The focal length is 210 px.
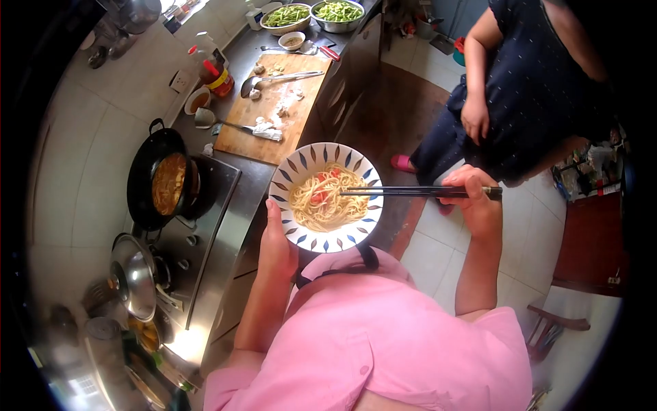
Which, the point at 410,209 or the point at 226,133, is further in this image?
the point at 410,209

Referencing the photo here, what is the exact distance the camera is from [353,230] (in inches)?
13.10

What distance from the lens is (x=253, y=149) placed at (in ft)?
2.243

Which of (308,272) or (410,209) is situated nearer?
(308,272)

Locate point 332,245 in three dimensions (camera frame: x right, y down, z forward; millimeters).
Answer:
(27, 62, 317)

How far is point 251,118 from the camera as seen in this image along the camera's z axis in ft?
2.315

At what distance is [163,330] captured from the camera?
0.655 meters

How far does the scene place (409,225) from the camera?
134.2 cm

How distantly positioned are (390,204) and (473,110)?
1046mm

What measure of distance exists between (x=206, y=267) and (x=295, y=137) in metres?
0.564

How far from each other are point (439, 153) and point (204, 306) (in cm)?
116.4

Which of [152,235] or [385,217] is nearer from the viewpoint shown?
[152,235]

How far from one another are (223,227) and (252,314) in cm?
44.3

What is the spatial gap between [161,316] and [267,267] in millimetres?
821

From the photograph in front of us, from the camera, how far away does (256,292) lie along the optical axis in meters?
0.311

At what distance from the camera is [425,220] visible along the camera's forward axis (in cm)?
127.6

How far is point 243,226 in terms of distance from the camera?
683 mm

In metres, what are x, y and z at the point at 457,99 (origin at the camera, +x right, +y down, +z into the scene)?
(0.461, -0.339, 0.503)

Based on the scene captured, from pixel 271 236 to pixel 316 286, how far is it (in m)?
0.139

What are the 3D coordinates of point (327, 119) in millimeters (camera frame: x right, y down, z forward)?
(69, -457, 1074)

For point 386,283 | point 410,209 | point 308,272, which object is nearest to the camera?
point 386,283

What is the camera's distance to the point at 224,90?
762mm

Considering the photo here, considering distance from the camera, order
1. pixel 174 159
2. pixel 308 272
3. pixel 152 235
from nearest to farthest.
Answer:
pixel 308 272 → pixel 152 235 → pixel 174 159
